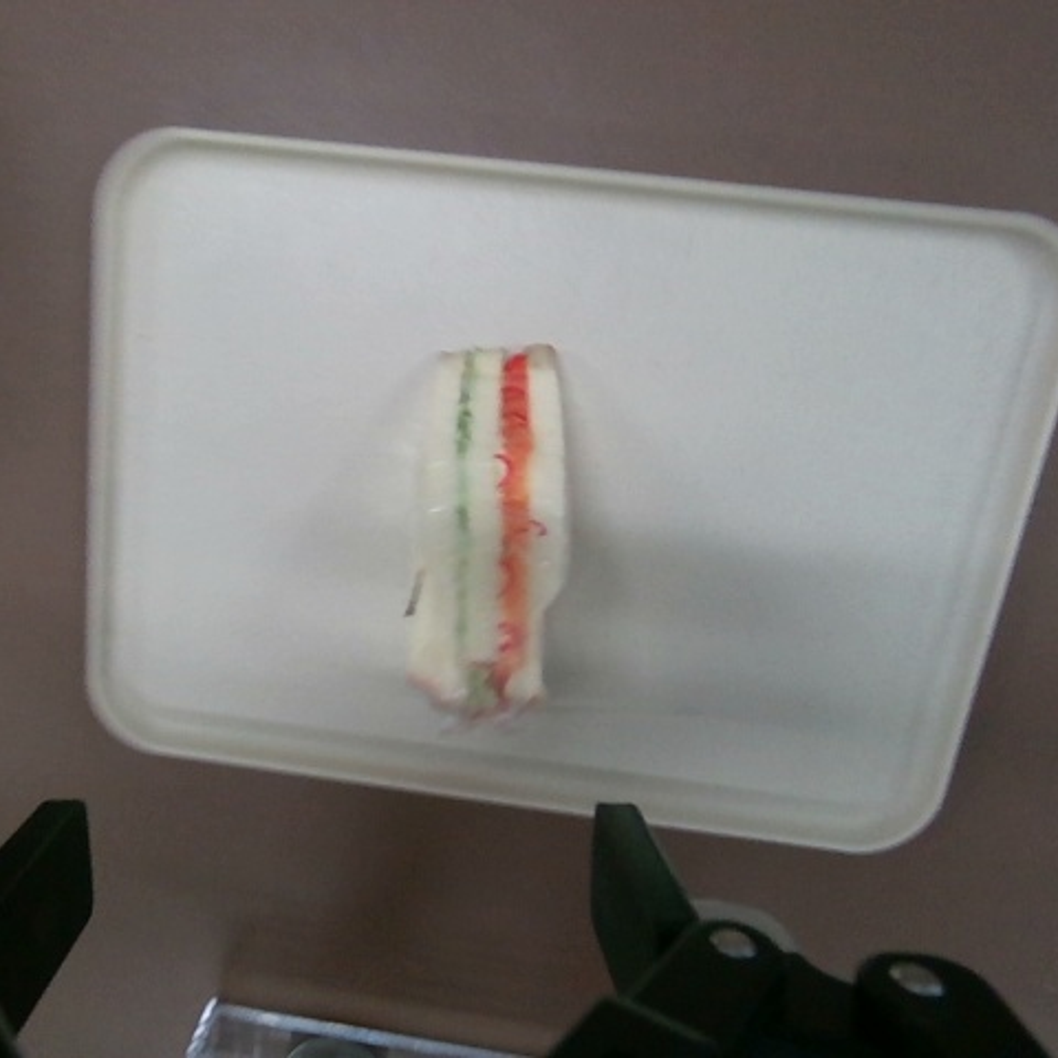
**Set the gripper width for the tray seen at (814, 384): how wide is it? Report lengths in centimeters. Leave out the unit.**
27.2

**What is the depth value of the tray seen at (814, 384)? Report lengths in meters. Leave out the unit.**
0.338

